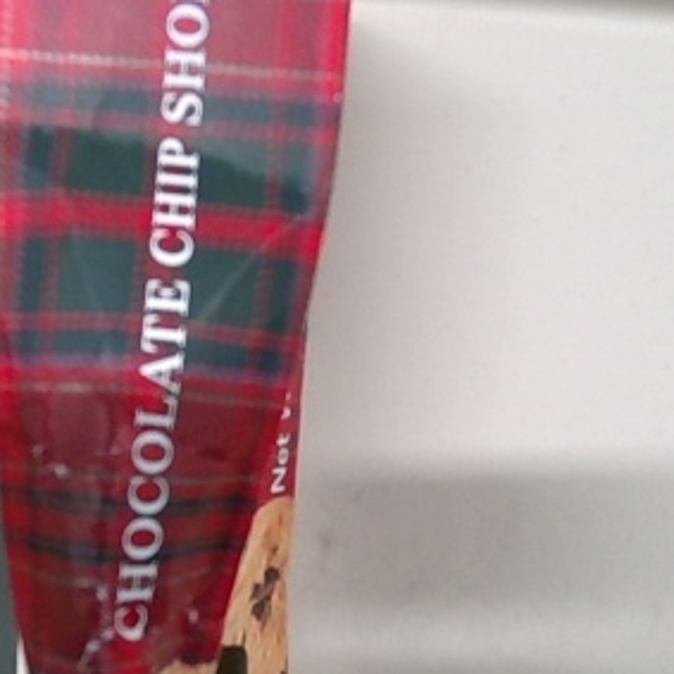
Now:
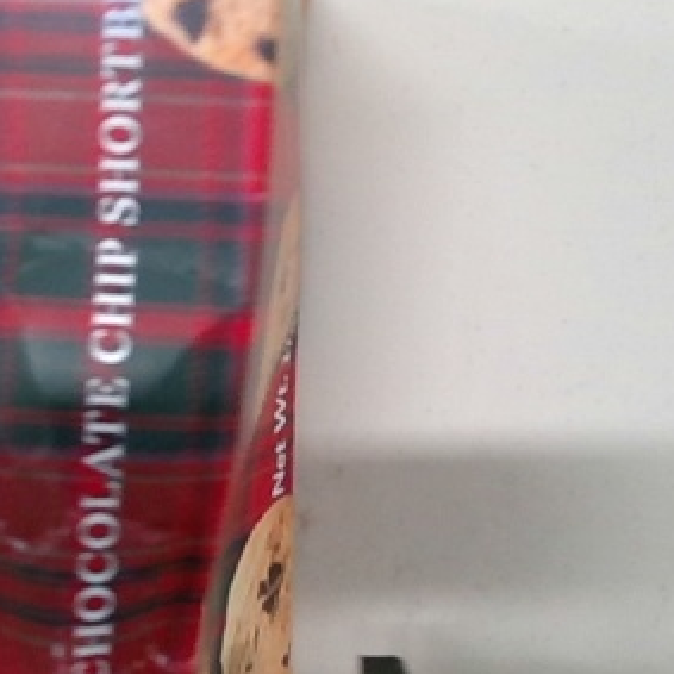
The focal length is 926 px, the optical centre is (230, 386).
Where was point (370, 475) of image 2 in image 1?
[386, 498]
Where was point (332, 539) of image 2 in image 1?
[351, 557]
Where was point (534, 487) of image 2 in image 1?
[536, 510]
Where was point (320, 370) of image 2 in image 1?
[341, 403]
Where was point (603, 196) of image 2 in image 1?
[598, 248]
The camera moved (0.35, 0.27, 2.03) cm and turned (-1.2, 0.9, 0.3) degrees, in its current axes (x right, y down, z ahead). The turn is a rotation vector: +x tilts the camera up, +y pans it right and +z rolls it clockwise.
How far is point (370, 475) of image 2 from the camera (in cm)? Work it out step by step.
Match in image 1: (386, 498)
Lens distortion: small
Without the rotation = (386, 498) rotated by (1.2, -0.9, -0.3) degrees = (371, 477)
Parallax in y = 477 - 475 = 2 px, too small to triangulate
Depth by eye ~ 19.4 cm
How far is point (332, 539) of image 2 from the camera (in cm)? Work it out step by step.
Match in image 1: (351, 557)
Lens distortion: small
Without the rotation = (351, 557) rotated by (1.2, -0.9, -0.3) degrees = (337, 536)
Parallax in x = 337 - 332 = 5 px, too small to triangulate
Depth by eye ~ 19.7 cm
